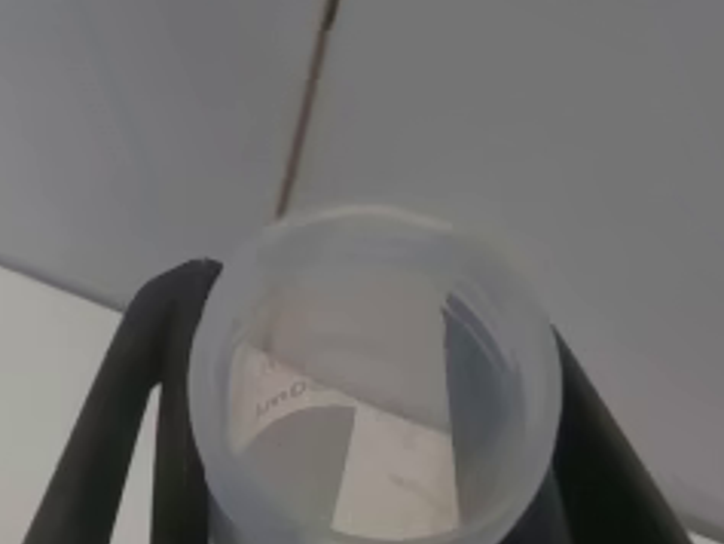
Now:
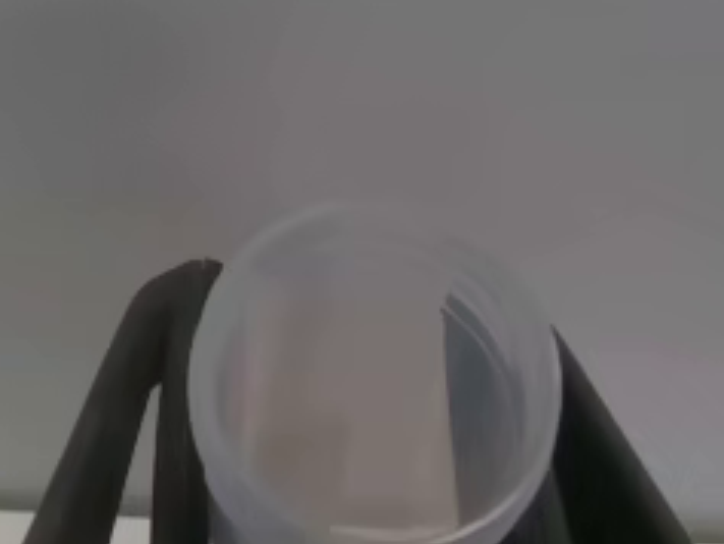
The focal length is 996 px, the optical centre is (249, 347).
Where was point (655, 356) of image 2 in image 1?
out of view
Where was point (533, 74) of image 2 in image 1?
out of view
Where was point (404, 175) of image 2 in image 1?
out of view
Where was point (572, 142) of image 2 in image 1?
out of view
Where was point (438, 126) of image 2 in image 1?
out of view
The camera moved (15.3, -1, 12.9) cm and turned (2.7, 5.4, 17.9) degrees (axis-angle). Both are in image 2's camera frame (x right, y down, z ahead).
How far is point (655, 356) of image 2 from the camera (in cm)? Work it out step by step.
In image 1: out of view, so can't triangulate
Depth by eye ≈ 23.4 cm
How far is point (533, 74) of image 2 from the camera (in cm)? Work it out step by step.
In image 1: out of view, so can't triangulate
Depth by eye ≈ 17.8 cm
